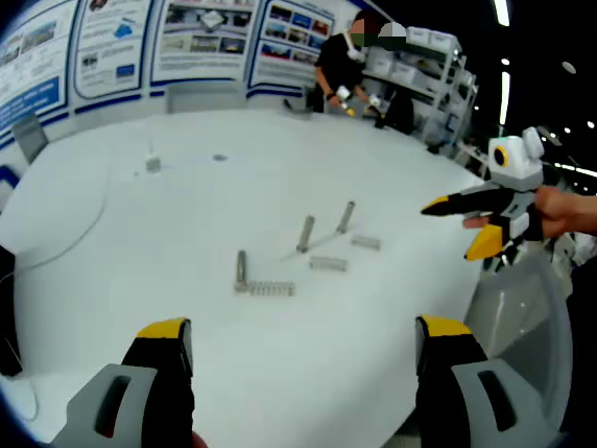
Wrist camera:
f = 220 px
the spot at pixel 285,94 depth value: 226.8 cm
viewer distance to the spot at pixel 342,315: 24.5 cm
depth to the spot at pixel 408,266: 33.4 cm
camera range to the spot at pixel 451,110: 225.3 cm
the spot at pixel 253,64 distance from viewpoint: 179.4 cm
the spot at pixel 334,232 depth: 36.7 cm
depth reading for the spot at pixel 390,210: 47.1 cm
